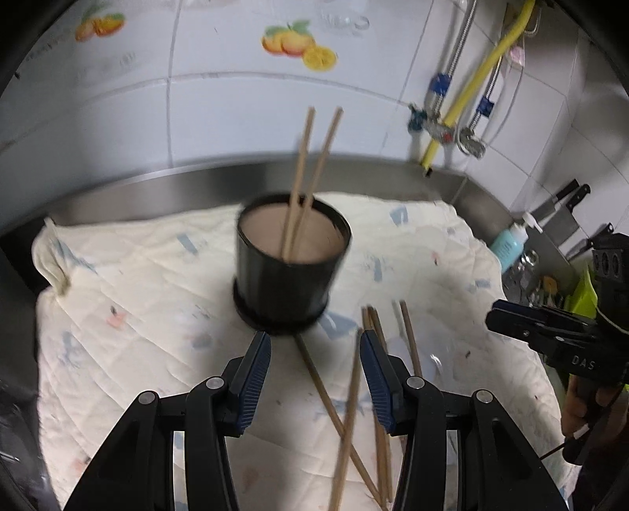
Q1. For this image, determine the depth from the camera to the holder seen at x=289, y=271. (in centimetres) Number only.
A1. 18.2

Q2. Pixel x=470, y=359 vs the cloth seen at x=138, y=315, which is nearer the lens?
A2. cloth seen at x=138, y=315

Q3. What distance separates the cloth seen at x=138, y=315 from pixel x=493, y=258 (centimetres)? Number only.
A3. 60.6

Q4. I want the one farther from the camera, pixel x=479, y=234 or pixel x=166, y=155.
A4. pixel x=479, y=234

